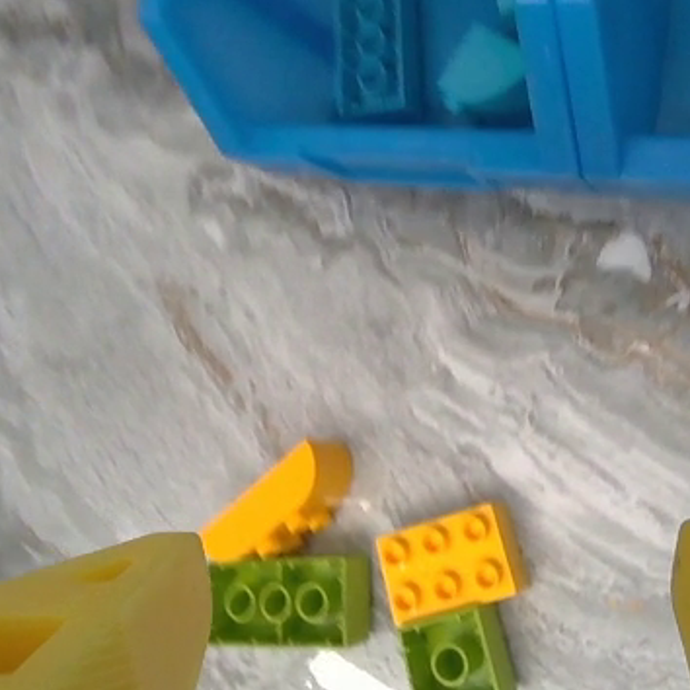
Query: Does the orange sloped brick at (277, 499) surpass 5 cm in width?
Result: no
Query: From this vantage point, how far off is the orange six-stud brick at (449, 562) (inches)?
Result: around 10.7 in
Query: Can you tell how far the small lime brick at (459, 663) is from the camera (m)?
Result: around 0.266 m
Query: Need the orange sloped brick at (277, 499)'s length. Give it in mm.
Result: around 65 mm
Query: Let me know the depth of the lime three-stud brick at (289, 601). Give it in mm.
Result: around 286 mm
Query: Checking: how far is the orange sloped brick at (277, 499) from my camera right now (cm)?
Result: around 29.0 cm
